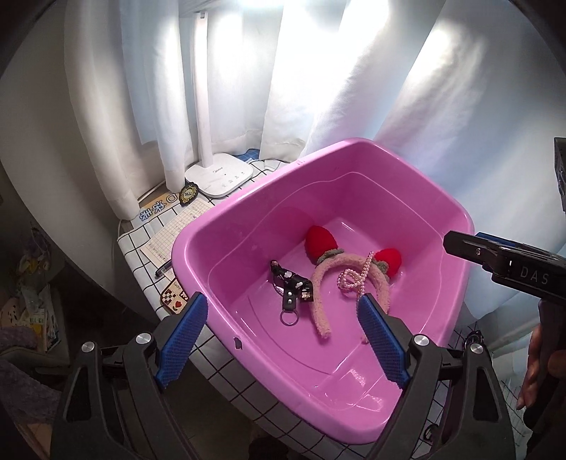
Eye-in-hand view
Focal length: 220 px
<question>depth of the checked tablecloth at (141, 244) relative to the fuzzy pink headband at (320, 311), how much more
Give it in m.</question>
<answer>approx. 0.052 m</answer>
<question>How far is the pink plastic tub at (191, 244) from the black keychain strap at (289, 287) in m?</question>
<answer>approx. 0.201 m</answer>
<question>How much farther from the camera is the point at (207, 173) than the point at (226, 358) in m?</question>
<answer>approx. 0.191 m</answer>
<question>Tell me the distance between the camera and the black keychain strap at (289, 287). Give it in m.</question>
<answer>approx. 0.340 m</answer>
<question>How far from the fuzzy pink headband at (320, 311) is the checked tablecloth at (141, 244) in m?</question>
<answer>approx. 0.355 m</answer>
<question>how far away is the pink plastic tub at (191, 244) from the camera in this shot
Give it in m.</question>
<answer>approx. 0.176 m</answer>
